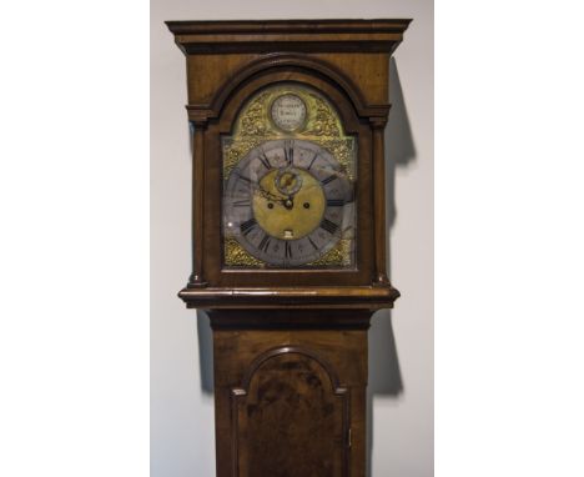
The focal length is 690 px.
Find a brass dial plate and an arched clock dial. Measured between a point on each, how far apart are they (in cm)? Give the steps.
Brass dial plate: at (288, 184), depth: about 157.5 cm
Arched clock dial: at (288, 202), depth: about 157.4 cm
Gap across the image: about 4.3 cm
Depth gap = 157.5 - 157.4 = 0.1 cm
Straight-line distance = sqrt(gap across the image^2 + depth gap^2) = sqrt(4.3^2 + 0.1^2) = 4.3 cm
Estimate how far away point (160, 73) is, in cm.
178.9
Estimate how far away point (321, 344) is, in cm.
159.3
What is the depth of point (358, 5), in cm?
177.9
